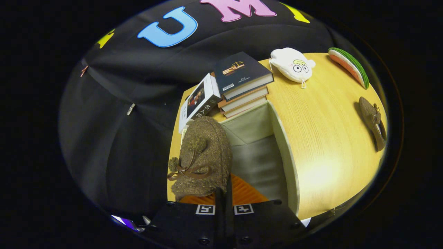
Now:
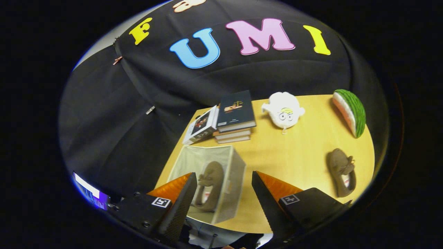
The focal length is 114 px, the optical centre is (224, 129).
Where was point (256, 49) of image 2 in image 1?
[238, 16]
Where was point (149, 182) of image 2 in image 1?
[160, 192]
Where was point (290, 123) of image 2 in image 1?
[307, 75]
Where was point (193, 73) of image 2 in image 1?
[170, 51]
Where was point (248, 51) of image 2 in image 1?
[229, 18]
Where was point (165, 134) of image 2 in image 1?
[156, 131]
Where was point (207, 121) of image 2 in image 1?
[204, 93]
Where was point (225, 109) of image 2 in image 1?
[223, 72]
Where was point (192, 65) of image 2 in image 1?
[167, 43]
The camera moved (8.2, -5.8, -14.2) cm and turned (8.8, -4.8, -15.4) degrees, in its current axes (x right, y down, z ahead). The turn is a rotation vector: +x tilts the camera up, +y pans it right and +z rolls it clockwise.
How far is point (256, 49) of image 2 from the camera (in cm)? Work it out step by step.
Match in image 1: (238, 16)
Lens distortion: too large to triangulate
Depth ≈ 50.3 cm
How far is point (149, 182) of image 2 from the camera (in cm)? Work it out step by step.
Match in image 1: (160, 192)
Lens distortion: too large to triangulate
Depth ≈ 76.6 cm
